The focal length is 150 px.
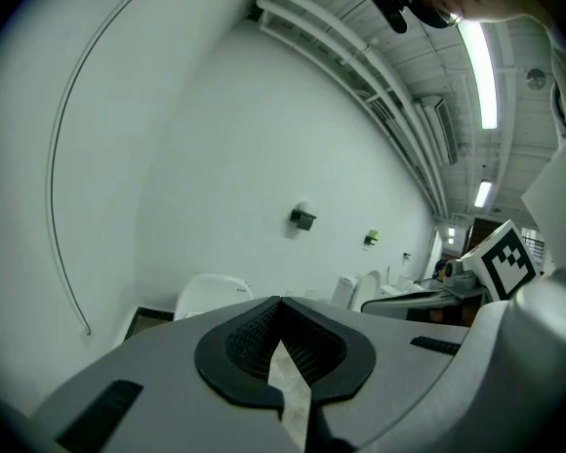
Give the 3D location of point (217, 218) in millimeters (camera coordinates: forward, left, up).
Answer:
(911, 429, 54)

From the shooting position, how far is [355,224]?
1.546m

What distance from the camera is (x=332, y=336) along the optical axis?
63mm

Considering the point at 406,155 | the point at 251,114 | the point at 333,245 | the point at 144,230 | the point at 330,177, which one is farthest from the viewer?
the point at 406,155

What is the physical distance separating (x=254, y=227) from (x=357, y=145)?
134.6cm

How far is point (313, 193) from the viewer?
1211mm

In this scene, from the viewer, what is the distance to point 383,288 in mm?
1798

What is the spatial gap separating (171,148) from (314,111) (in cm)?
113.2

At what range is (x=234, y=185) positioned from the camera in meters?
0.918

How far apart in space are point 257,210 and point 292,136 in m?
0.631

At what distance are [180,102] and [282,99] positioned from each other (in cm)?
72.6

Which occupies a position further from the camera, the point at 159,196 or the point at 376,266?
the point at 376,266

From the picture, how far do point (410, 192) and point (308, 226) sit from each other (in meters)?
2.431

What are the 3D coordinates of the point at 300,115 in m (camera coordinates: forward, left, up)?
(1.012, -0.142, 0.883)

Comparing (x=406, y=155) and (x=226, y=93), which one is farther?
(x=406, y=155)

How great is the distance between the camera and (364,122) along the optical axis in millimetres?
1350

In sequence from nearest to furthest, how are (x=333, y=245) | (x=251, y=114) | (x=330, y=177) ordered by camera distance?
(x=251, y=114), (x=330, y=177), (x=333, y=245)

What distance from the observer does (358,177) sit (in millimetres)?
1435

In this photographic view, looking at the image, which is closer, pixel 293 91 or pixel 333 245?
pixel 293 91

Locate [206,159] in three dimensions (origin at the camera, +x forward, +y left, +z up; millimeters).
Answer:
(803, 472, 416)

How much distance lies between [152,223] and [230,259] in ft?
1.870

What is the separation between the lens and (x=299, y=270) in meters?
1.309

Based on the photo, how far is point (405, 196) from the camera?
6.872ft
